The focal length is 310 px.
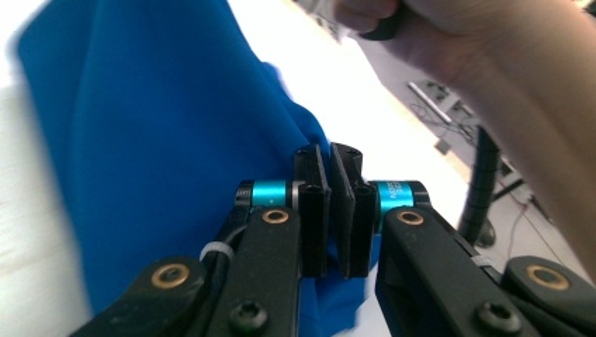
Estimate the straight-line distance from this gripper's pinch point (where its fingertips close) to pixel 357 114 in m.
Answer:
0.272

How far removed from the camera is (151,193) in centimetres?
14.4

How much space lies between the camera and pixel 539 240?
2043 mm

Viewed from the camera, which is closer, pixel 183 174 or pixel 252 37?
pixel 183 174

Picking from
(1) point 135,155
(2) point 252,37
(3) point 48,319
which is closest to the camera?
(3) point 48,319

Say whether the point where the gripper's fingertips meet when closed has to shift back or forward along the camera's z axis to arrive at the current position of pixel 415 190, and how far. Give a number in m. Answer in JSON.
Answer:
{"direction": "back", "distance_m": 0.021}

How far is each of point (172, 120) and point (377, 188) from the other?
98 mm

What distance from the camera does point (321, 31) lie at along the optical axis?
19.49 inches

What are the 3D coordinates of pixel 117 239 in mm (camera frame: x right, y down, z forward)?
(-81, 32, 135)

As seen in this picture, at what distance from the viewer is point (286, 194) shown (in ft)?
0.292

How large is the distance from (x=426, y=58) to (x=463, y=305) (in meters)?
0.141

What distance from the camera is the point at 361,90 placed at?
422 mm

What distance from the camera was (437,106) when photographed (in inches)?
112.89

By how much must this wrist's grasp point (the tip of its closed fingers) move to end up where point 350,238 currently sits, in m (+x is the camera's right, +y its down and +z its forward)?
(0.006, 0.019, -0.022)

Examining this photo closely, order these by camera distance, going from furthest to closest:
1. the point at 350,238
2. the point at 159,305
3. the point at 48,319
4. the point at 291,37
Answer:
the point at 291,37
the point at 48,319
the point at 350,238
the point at 159,305

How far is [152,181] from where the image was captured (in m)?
0.146

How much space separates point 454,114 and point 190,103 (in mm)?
3314

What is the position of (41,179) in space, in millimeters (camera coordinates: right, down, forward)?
(-129, 5, 152)

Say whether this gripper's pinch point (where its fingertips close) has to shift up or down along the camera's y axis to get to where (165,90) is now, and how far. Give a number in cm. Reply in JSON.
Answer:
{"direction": "up", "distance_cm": 3.8}

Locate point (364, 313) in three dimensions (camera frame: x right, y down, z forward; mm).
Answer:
(43, 94, 197)

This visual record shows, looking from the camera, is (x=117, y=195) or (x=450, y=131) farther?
(x=450, y=131)

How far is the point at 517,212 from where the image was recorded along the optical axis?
2.174 m

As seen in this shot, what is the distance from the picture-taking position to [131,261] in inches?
5.28

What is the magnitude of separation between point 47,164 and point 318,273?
0.509ft

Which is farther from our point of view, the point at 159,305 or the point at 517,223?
the point at 517,223

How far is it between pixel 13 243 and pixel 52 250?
14 mm

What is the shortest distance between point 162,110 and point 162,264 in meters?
0.098
